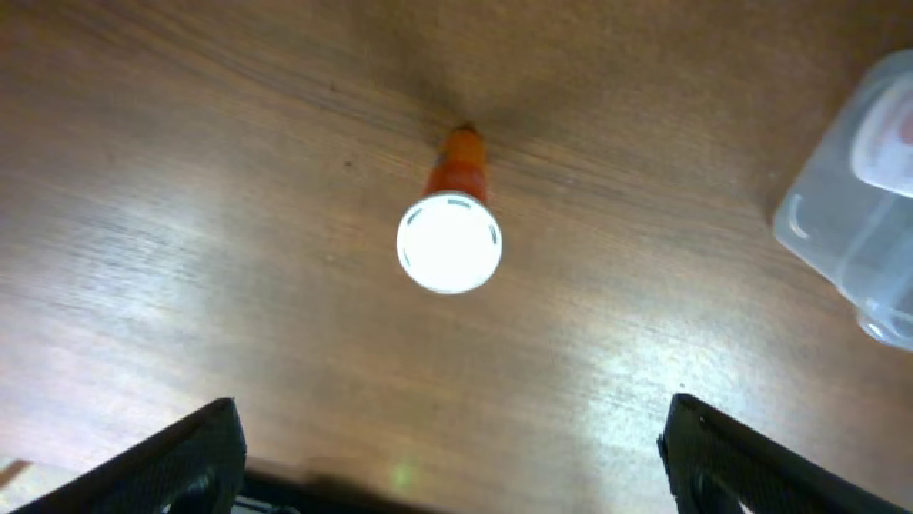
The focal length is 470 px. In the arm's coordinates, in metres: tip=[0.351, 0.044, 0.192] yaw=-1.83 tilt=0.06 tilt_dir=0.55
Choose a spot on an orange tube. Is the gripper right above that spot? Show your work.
Orange tube: pixel (461, 173)
Spot straight below the gripper: (464, 280)
Gap right in the image ≈ -0.003 m
Gap up in the image ≈ 0.026 m
Image right, in the arm's axes = (cos(yaw), sin(yaw)) = (cos(-1.83), sin(-1.83)) = (-0.256, -0.967)
Image up, in the arm's axes = (-sin(yaw), cos(yaw)) = (0.967, -0.256)
Move = gap right × image right + gap up × image up = -0.003 × (-0.256, -0.967) + 0.026 × (0.967, -0.256) = (0.026, -0.004) m
Target = tip + move = (0.351, 0.044) + (0.026, -0.004) = (0.377, 0.040) m
Distance to move = √(0.026² + (-0.004)²) = 0.026 m
Lined up (within 0.02 m)? 0.026 ≥ 0.02, so no
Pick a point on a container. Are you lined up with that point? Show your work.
Container: pixel (832, 207)
Spot straight below the gripper: (464, 280)
Gap right in the image ≈ 0.207 m
Gap up in the image ≈ -0.008 m (measured in the arm's xy plane; from this camera angle, the point appears above the landing spot)
Image right, in the arm's axes = (cos(yaw), sin(yaw)) = (cos(-1.83), sin(-1.83)) = (-0.256, -0.967)
Image up, in the arm's axes = (-sin(yaw), cos(yaw)) = (0.967, -0.256)
Move = gap right × image right + gap up × image up = 0.207 × (-0.256, -0.967) + (-0.008) × (0.967, -0.256) = (-0.061, -0.198) m
Target = tip + move = (0.351, 0.044) + (-0.061, -0.198) = (0.290, -0.154) m
Distance to move = √((-0.061)² + (-0.198)²) = 0.207 m
Lined up (within 0.02 m)? 0.207 ≥ 0.02, so no
